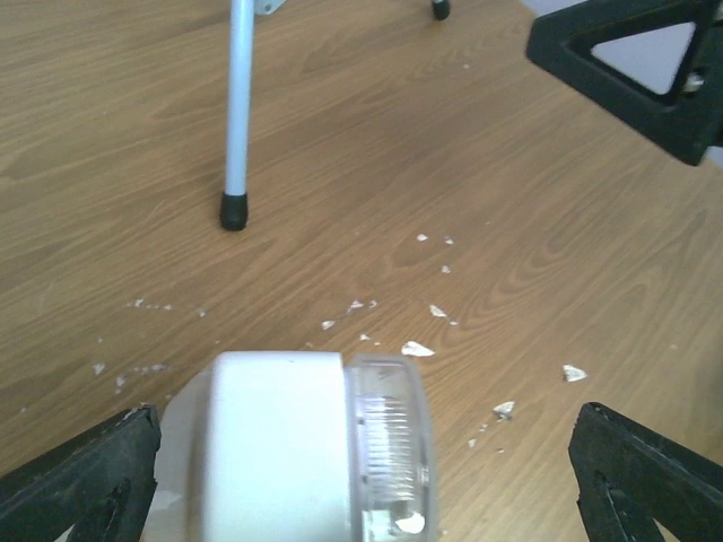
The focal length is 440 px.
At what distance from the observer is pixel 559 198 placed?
1.301 feet

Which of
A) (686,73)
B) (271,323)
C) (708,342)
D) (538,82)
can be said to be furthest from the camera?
(538,82)

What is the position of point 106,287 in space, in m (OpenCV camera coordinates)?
(-0.160, 0.007, 0.278)

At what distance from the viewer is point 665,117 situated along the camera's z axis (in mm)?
152

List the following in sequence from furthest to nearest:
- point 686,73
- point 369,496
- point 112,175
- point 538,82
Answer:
point 538,82
point 112,175
point 686,73
point 369,496

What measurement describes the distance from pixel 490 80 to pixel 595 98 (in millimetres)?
315

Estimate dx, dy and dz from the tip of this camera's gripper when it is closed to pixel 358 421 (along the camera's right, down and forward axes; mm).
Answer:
(-1, -8, -15)

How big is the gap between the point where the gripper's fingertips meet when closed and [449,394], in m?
0.213

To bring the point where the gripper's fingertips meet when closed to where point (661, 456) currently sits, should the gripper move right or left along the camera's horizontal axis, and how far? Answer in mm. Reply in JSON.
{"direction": "right", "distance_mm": 46}

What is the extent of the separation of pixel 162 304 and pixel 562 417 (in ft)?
0.913

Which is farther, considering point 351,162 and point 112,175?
point 351,162

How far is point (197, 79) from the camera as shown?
1.211 feet

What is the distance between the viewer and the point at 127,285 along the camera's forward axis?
282 mm

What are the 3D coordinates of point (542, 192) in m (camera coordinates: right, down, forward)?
(0.164, -0.074, 0.395)

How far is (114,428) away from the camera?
0.082 meters

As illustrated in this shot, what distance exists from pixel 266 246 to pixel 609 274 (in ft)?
0.926

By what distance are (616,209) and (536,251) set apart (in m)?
0.109

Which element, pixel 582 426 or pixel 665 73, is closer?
pixel 582 426

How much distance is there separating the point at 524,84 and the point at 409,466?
0.476 meters

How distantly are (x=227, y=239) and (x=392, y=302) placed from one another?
124 millimetres

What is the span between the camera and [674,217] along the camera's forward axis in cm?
41.9

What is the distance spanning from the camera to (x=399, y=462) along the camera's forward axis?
8.0 centimetres

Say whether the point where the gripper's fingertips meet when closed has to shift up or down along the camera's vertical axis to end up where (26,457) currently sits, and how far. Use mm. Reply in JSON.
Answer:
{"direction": "down", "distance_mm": 62}

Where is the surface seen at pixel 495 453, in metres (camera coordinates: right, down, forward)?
(0.087, 0.114, 0.283)

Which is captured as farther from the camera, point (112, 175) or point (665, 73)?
point (665, 73)

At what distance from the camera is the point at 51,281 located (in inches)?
10.74

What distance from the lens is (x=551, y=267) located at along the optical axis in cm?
36.0
